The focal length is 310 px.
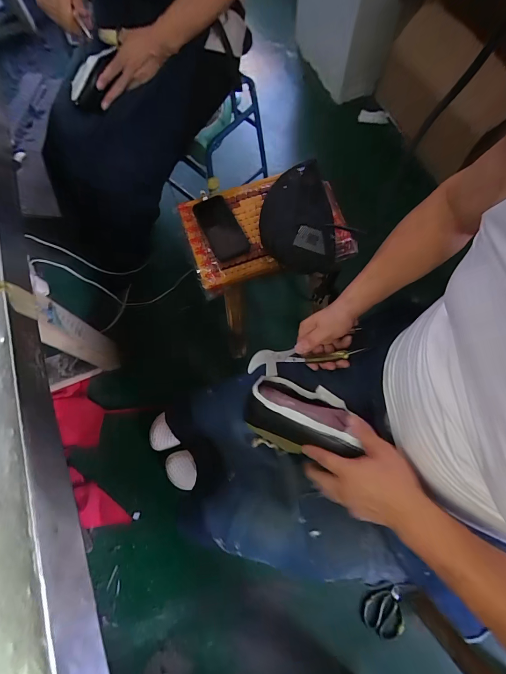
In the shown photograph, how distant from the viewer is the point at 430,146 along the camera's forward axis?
49.30 inches

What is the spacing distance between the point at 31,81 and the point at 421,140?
5.432 feet

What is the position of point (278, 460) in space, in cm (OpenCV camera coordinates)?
(4.4, 21.0, 52.7)

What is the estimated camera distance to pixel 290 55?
133.7 cm

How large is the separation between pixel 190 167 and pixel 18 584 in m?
1.09

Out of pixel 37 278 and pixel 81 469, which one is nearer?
pixel 37 278

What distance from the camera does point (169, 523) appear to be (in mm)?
896

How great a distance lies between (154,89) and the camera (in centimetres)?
67.7

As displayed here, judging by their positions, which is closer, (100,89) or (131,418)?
(100,89)

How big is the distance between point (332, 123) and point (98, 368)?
1.31m

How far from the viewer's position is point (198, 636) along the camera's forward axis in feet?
2.60

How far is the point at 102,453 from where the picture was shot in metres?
0.95

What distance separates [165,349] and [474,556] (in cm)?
91.7

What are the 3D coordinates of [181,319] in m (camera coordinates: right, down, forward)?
(-0.250, -0.061, 1.082)

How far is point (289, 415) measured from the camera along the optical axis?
0.45 metres

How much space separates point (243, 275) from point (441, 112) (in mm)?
1111

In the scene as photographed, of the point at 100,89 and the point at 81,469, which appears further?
the point at 81,469

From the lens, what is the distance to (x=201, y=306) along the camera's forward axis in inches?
43.32

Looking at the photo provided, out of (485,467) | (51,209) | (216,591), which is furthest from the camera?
(51,209)

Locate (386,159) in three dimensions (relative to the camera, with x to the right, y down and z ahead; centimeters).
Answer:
(55.0, -73.4, 127.7)

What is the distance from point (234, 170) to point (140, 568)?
1374mm

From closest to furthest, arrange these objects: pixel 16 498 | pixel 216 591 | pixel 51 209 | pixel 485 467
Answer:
pixel 485 467, pixel 16 498, pixel 216 591, pixel 51 209

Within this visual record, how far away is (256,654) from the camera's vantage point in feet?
2.61
